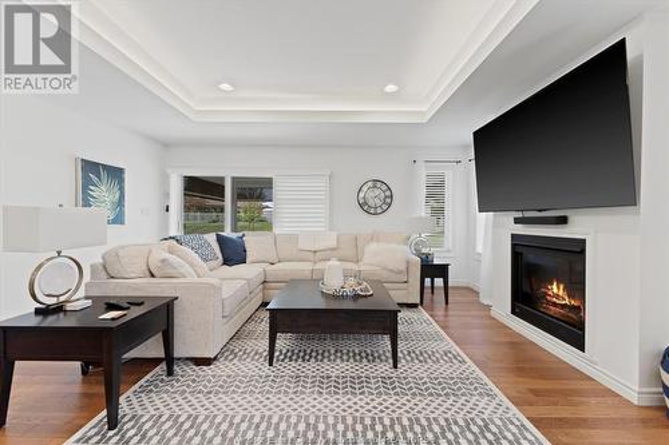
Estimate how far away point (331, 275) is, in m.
3.260
